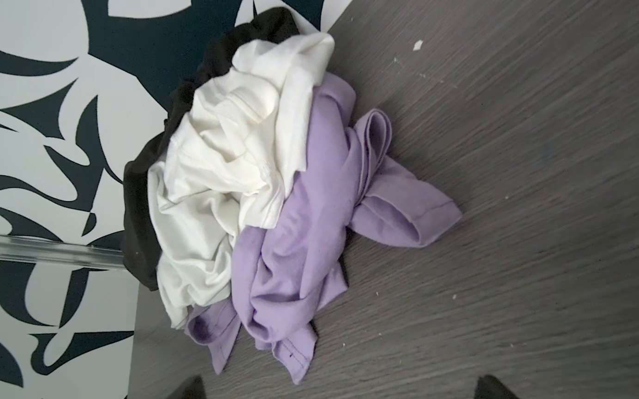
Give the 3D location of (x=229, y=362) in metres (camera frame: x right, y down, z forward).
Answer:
(-0.093, 0.161, 0.328)

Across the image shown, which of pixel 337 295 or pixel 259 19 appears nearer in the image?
pixel 337 295

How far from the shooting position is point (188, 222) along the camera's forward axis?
27.4cm

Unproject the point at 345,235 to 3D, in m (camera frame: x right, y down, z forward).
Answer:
(0.017, 0.022, 0.198)

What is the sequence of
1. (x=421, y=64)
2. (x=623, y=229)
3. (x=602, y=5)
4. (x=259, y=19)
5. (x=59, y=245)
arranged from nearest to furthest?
(x=623, y=229)
(x=602, y=5)
(x=421, y=64)
(x=259, y=19)
(x=59, y=245)

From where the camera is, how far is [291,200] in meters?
0.227

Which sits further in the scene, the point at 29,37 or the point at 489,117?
the point at 29,37

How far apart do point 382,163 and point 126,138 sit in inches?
16.35

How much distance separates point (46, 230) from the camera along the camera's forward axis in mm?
636

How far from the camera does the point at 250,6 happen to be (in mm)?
342

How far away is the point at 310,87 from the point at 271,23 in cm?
16.3

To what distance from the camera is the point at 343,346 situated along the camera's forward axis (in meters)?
0.212

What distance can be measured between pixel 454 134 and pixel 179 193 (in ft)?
0.751

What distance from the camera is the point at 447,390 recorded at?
0.498ft

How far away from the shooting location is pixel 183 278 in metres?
0.305

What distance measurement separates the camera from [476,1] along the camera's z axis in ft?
0.634

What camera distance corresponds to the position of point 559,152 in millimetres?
138

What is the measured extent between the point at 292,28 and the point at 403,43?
150 mm

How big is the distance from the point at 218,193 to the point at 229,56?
11.9 cm

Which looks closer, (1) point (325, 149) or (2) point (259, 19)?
(1) point (325, 149)

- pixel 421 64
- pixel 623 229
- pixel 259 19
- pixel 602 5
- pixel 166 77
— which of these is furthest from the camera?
pixel 166 77

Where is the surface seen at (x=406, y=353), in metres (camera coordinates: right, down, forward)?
(0.051, 0.085, 0.174)
